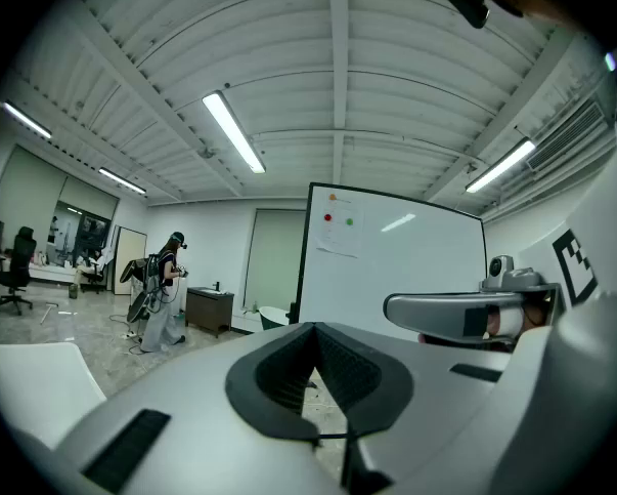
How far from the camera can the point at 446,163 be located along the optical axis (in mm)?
1550

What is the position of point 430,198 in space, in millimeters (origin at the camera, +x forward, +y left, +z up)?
(2129, -2042, 837)

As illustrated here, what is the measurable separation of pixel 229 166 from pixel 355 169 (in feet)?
6.864

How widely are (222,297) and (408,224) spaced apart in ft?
9.664

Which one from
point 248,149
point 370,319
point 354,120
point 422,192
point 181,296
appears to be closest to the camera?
point 370,319

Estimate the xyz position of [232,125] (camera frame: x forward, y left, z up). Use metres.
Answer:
(1.177, 0.730, 1.169)

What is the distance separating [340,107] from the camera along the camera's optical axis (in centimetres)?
110.0

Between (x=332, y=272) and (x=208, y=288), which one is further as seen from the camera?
(x=208, y=288)

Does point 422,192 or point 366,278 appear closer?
point 366,278

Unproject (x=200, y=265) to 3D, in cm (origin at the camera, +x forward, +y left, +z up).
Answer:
(310.3, 246.8, -41.3)

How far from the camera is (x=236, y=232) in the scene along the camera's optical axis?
10.494ft

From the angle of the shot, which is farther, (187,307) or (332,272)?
(187,307)

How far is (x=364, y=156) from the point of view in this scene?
1840 millimetres

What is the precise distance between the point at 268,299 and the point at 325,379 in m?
3.098

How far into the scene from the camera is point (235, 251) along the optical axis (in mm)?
3121

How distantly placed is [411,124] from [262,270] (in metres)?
3.255

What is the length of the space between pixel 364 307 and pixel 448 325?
24.01 inches

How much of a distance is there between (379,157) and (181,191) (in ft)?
14.533

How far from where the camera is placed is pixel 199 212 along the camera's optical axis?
3.372m

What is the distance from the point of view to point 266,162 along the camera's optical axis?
7.327ft

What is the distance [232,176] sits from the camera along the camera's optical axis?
262.3 centimetres

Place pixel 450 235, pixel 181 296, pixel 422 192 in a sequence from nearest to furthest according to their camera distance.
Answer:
pixel 450 235, pixel 422 192, pixel 181 296

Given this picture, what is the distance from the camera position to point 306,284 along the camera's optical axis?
64.1 cm
